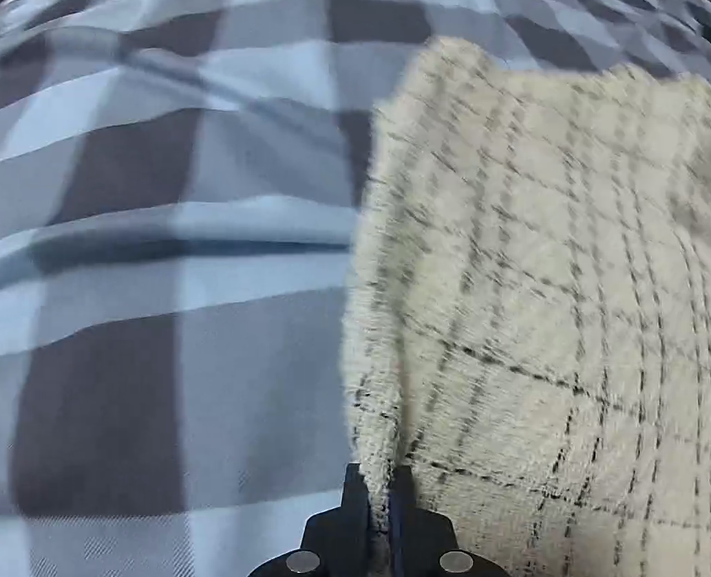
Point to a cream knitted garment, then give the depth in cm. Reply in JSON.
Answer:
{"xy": [590, 329], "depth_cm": 15.2}

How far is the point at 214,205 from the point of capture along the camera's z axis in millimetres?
178

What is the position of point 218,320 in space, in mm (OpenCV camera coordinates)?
(-53, 11, 158)

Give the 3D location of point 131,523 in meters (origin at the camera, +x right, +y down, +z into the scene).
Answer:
(-0.085, 0.082, 0.122)

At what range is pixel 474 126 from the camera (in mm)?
196

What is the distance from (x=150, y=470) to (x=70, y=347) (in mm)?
65

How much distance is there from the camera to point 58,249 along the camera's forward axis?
16.9 centimetres

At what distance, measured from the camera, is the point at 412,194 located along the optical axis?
162mm

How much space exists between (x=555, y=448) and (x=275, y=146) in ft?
0.583

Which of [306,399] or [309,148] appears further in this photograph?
[309,148]

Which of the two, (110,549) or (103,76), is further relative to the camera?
(103,76)

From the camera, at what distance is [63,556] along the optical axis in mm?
111

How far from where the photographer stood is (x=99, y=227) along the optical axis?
172 mm

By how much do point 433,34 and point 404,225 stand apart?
196 millimetres

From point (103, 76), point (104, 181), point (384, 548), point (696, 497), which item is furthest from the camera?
point (103, 76)

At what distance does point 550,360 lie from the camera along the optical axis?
14.3 cm

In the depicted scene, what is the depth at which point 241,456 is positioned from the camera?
5.30 inches

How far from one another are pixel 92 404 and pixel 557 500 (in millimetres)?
180
